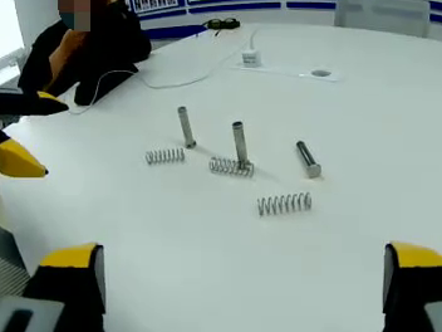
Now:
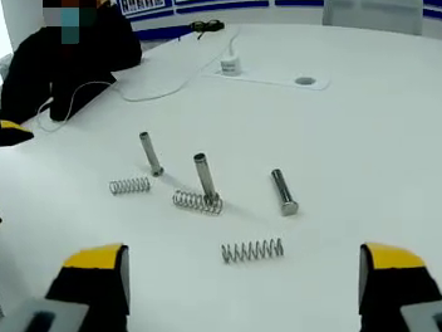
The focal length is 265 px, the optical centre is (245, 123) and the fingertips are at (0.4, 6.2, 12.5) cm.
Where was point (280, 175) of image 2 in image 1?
[304, 146]
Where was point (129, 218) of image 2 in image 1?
[165, 185]
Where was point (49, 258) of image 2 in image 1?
[81, 225]
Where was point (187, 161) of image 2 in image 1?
[222, 132]
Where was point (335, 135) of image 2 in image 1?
[351, 118]
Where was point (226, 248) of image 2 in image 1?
[261, 201]
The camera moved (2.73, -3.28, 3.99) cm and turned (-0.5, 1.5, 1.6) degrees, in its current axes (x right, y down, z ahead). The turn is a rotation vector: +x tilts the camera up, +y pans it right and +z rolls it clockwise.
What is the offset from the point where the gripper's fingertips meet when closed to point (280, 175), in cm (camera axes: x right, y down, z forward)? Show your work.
In image 1: (304, 146)
Lens distortion: small
With the camera's turn undone = (304, 146) rotated by (0.5, -1.5, -1.6) degrees = (297, 142)
Parallax in y = 142 − 175 = -33 px
Pixels from centre = 142 − 123 = 19 px
Depth = (focal length × move down − pixels from centre × move ahead) ÷ parallax = (265 × (-3.28) − 19 × 3.99) ÷ (-33) = (-869.2 − 75.81) ÷ (-33) = -945.01 ÷ (-33) = 28.6 cm
Right of the camera = (x − centre x) × depth ÷ focal length = (280 − 245) × 28.6 ÷ 265 = 3.8 cm
Down from the camera = (y − centre y) × depth ÷ focal length = (175 − 123) × 28.6 ÷ 265 = 5.6 cm
Offset = (right, down, depth) − fingertips = (3.8, 5.6, 28.6) − (0.4, 6.2, 12.5) = (3.4, -0.6, 16.1) cm
Would closing now pinch that exact spot? no
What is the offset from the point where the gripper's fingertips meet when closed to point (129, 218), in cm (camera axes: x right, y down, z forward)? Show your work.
In image 1: (165, 185)
Lens distortion: too large to triangulate
Depth by eye ≈ 25.6 cm
Right of the camera ≈ -12.6 cm
Down from the camera ≈ 10.3 cm
Offset = (right, down, depth) − fingertips = (-12.6, 10.3, 25.6) − (0.4, 6.2, 12.5) = (-13.0, 4.1, 13.1) cm
Would closing now pinch that exact spot? no
